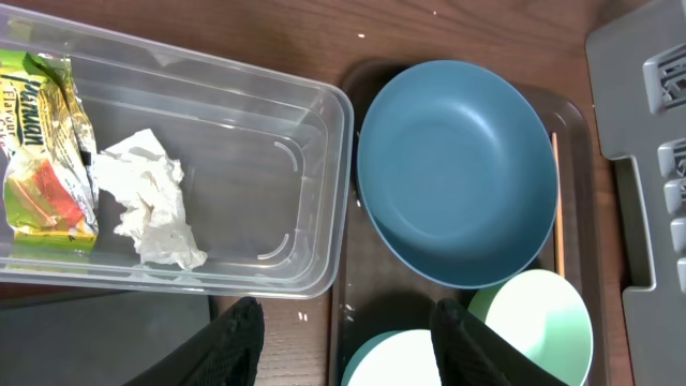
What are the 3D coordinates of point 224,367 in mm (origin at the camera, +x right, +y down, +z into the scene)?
(-25, 35, 70)

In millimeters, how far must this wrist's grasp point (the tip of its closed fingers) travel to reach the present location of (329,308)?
216

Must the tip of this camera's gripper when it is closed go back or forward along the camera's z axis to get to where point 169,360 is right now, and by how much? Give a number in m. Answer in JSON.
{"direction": "back", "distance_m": 0.036}

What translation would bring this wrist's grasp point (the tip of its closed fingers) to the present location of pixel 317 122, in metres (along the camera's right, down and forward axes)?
(-0.020, -0.086, 0.160)

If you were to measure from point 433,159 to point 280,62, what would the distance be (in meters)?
0.174

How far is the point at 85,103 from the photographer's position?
0.267m

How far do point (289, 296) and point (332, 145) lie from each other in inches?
5.01

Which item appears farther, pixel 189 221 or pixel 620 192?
pixel 620 192

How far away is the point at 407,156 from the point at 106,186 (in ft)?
0.818

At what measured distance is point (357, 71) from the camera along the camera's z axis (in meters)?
0.339

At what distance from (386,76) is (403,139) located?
6.7 centimetres

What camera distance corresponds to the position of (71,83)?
213mm

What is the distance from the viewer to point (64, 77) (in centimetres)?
21.0

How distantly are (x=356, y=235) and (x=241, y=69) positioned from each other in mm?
173

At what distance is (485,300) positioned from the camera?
1.021 ft

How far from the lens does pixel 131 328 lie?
25.6 cm

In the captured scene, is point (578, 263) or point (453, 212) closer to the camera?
point (453, 212)

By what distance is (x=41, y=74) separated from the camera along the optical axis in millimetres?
202

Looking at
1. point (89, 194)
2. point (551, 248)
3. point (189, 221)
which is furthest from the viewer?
point (551, 248)

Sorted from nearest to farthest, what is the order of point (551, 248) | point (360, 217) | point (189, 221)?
point (189, 221)
point (360, 217)
point (551, 248)

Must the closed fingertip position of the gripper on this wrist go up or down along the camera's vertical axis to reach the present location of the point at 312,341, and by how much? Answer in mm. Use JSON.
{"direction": "down", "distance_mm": 91}

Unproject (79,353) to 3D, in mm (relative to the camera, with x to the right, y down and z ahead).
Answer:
(-190, 114, 245)

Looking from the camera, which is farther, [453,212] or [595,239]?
[595,239]

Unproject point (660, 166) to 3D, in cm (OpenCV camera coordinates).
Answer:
(34.0, -2.9, 37.2)

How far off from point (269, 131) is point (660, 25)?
0.427 meters

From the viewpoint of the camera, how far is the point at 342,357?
0.296 metres

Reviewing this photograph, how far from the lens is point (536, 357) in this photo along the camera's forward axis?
1.132 ft
